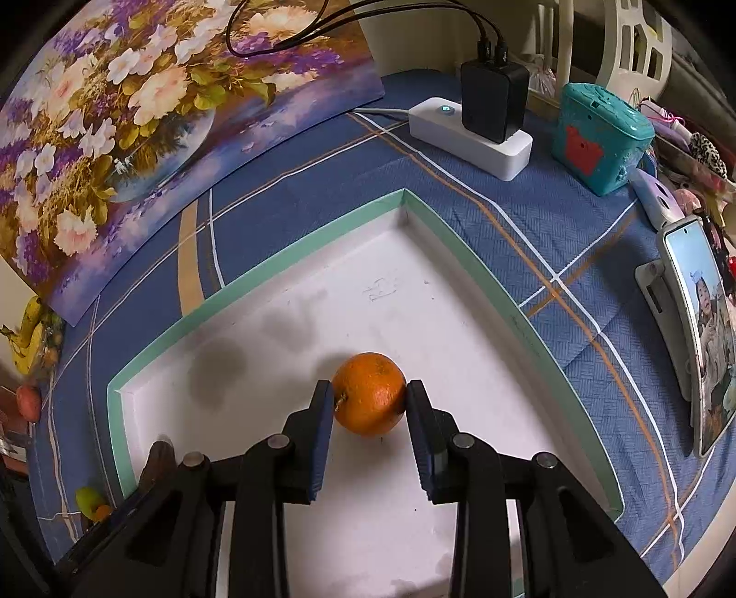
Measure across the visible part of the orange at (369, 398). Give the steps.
Real span: about 3.9 cm
Opposite edges: (366, 352), (373, 436)
Span in pixels = sqrt((373 - 366)^2 + (436 - 352)^2) = 84 px
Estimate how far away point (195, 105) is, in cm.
19.8
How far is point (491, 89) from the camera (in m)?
0.136
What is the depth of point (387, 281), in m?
0.175
